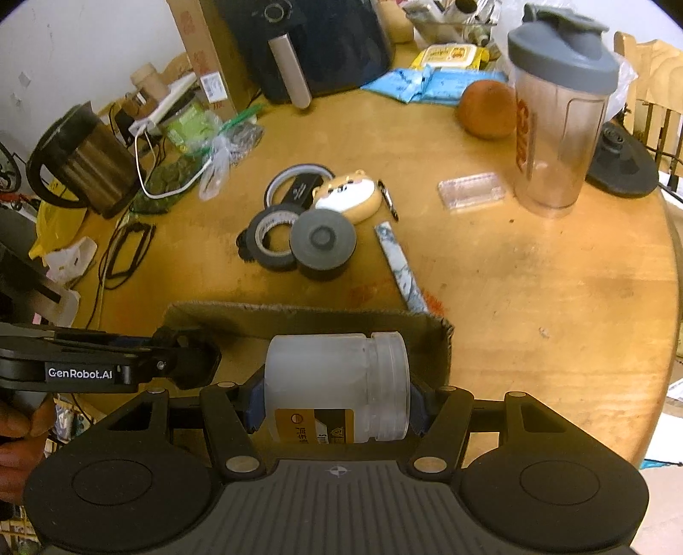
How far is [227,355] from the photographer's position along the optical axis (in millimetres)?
301

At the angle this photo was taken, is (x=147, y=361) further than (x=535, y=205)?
No

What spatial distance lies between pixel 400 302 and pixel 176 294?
0.281m

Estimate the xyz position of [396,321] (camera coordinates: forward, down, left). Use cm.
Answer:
(20.1, 1.6, -3.7)

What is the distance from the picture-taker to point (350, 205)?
297 mm

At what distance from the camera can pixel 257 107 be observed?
1.639 ft

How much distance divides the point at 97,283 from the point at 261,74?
48.8 centimetres

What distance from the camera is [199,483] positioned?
48 mm

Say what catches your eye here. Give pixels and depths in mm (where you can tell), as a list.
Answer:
- marbled stick (401, 267): 279 mm
- kettle (86, 162): 469 mm
- frosted white jar (337, 384): 115 mm
- shaker bottle (559, 111): 162 mm
- clear small case (472, 190)

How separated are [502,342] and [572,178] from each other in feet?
0.526

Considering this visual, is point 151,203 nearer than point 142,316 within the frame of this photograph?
No

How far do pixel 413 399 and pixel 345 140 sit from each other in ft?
1.300

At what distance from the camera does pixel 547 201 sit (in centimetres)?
24.8

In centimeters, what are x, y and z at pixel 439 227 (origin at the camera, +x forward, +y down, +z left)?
(29.8, -6.8, -10.1)

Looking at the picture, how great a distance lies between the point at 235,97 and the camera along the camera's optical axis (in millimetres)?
507

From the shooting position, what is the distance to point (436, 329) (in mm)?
191

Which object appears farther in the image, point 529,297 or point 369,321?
point 529,297

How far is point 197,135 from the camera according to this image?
51.1cm
